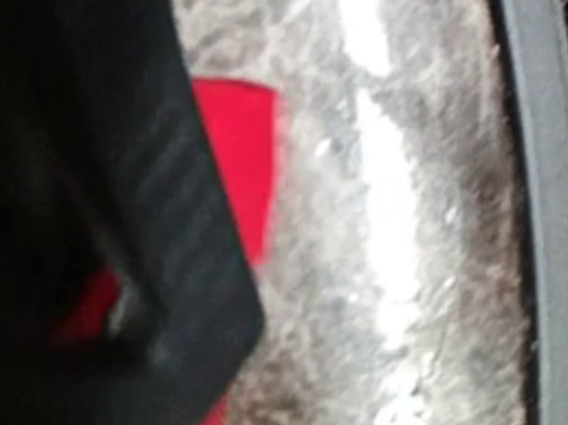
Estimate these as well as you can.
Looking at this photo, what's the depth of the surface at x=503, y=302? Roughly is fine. 4 in
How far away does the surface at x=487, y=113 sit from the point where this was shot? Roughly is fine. 4 in
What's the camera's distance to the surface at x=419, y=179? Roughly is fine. 4 in
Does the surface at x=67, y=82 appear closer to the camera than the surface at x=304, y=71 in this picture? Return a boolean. true
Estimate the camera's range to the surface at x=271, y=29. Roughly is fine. 4 in
